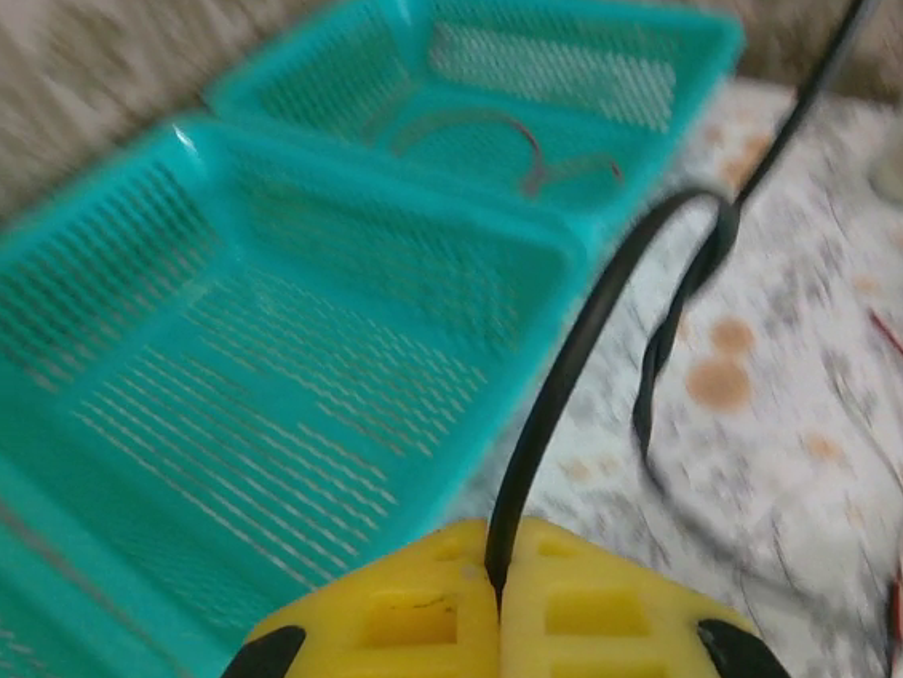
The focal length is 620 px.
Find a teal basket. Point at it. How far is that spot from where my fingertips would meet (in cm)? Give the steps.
Where the fingertips would meet: at (501, 553), depth ≈ 9.4 cm
Teal basket: at (254, 349), depth ≈ 45.0 cm
Ahead = object depth - fingertip depth = 45.0 - 9.4 = 35.6 cm
Right of the fingertips ≈ -17.2 cm
Down from the fingertips ≈ -1.7 cm
Total distance = sqrt(ahead^2 + right^2 + down^2) = sqrt(35.6^2 + (-17.2)^2 + (-1.7)^2) = 39.6 cm
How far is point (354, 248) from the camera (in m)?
0.444
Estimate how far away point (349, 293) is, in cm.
47.1
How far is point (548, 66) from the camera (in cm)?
57.4
